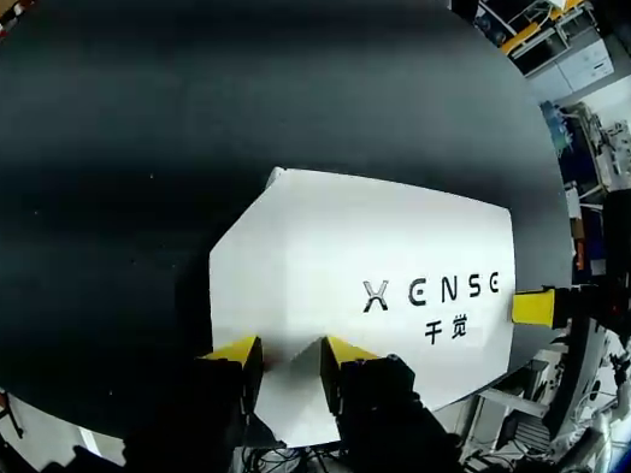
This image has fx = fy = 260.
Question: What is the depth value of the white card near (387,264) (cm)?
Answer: 11.8 centimeters

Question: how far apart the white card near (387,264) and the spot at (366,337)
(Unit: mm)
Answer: 36 millimeters

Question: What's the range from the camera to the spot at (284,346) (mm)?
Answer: 102 millimeters

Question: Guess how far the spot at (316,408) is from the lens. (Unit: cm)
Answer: 10.0 centimeters

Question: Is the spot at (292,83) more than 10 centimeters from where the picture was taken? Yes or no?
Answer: yes

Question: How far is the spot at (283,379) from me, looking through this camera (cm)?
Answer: 10.0 centimeters

